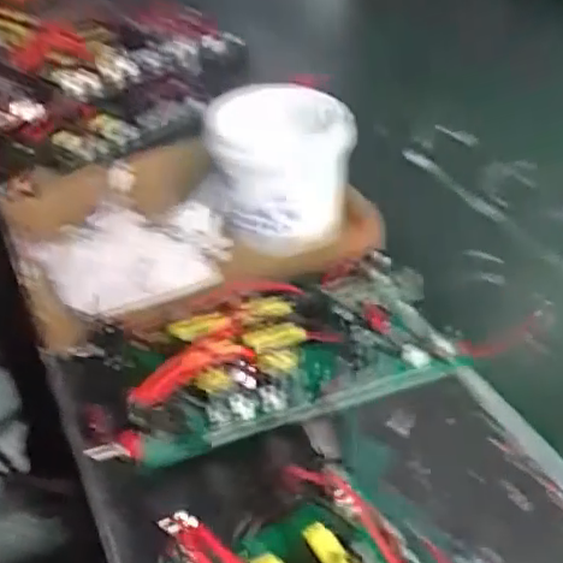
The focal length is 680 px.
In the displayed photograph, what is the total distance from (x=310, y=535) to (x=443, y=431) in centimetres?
14.0

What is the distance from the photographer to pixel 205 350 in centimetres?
49.7

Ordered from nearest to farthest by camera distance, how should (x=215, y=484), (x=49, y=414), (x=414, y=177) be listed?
1. (x=215, y=484)
2. (x=414, y=177)
3. (x=49, y=414)

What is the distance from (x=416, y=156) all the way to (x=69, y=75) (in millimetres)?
389

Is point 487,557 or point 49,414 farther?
point 49,414

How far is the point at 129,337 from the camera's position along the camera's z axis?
531mm

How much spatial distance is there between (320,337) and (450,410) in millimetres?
112

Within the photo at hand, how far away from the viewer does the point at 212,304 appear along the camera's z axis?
55.3 cm

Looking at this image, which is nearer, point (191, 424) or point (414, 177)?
point (191, 424)

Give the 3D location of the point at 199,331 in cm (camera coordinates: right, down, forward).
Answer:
(-6.1, 3.7, 51.1)

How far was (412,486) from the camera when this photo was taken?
0.452 meters

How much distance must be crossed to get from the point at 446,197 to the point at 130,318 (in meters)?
0.331

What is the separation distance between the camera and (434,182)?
2.239ft

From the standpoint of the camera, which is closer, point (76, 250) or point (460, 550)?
point (460, 550)

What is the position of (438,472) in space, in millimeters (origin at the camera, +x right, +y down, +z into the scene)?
(105, 127, 454)

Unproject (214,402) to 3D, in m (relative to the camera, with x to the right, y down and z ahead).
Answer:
(-0.047, 0.086, 0.487)

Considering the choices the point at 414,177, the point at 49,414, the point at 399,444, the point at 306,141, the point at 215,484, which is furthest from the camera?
the point at 49,414

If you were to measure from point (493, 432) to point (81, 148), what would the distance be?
50.6 centimetres

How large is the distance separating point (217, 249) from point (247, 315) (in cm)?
13.6

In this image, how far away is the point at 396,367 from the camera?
0.529 m

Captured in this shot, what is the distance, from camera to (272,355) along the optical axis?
0.502 meters

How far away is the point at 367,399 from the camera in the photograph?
19.99 inches

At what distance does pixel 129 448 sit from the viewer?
0.467 metres
